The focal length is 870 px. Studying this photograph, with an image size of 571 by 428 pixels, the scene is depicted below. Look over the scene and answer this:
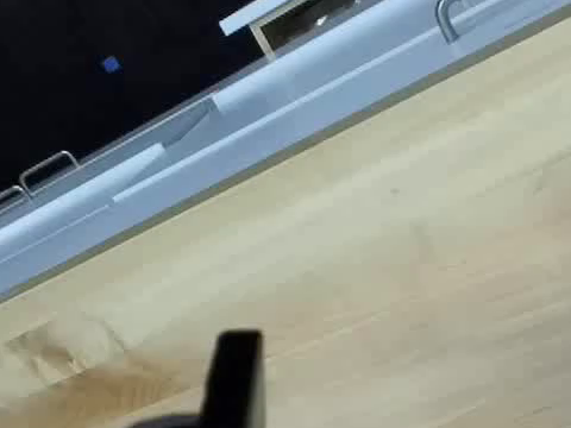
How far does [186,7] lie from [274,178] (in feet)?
3.132

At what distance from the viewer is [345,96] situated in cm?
53.7

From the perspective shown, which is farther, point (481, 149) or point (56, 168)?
point (56, 168)

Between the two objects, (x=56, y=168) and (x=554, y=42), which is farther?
(x=56, y=168)

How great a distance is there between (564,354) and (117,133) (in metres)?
1.118

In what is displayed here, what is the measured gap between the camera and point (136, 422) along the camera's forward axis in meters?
0.611

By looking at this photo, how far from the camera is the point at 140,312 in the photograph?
0.572 metres

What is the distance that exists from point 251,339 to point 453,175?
0.357m

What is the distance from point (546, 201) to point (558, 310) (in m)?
0.070

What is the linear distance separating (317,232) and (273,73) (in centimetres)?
45.7

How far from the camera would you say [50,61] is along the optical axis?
4.895ft

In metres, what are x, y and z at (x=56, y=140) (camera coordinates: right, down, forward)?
(-0.393, -0.124, 1.547)

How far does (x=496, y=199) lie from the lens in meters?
0.485

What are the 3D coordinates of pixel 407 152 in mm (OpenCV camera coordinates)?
(68, -34, 487)

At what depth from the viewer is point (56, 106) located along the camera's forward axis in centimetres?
152.1

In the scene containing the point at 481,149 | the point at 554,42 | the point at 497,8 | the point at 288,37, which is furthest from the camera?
the point at 288,37

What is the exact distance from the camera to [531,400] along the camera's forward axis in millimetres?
531

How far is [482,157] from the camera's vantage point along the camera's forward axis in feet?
1.568

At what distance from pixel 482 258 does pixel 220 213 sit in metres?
0.158

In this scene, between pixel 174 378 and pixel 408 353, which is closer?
pixel 408 353

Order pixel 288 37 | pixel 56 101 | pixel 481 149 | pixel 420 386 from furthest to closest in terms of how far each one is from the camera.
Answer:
pixel 56 101 → pixel 288 37 → pixel 420 386 → pixel 481 149

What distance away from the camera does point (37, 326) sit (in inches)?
23.46

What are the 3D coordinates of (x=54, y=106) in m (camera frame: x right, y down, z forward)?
(-0.389, -0.180, 1.522)
